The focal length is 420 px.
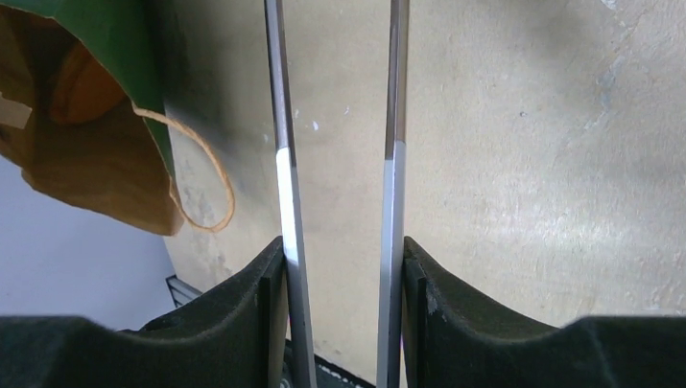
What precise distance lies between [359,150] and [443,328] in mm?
209

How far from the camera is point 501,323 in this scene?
0.238 ft

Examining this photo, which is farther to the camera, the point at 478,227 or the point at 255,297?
the point at 478,227

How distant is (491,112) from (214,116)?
29.7cm

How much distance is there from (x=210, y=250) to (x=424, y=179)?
39.0 centimetres

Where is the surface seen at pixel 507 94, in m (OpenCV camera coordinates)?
(0.075, -0.046, 0.189)

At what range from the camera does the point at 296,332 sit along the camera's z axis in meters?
0.123

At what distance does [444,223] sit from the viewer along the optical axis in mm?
242

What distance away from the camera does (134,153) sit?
38.5 cm

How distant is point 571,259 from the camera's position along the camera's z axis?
192 millimetres

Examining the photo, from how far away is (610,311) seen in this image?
18.6cm

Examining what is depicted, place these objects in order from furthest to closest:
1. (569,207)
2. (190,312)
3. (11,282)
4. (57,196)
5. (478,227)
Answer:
(11,282), (57,196), (478,227), (569,207), (190,312)

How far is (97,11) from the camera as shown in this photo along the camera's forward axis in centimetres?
26.8

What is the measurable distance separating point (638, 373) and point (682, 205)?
0.161m

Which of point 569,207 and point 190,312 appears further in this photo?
point 569,207

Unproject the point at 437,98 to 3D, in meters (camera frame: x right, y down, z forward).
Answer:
(0.049, -0.050, 0.218)

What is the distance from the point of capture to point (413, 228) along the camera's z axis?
0.262m

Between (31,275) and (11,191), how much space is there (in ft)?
0.423

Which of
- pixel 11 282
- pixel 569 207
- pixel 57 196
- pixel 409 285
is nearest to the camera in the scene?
pixel 409 285

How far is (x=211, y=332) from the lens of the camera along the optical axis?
0.065 meters

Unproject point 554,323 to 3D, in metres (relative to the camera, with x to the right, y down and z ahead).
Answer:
(0.109, 0.067, 0.209)

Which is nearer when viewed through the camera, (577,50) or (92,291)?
(577,50)

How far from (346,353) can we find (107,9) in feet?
1.088
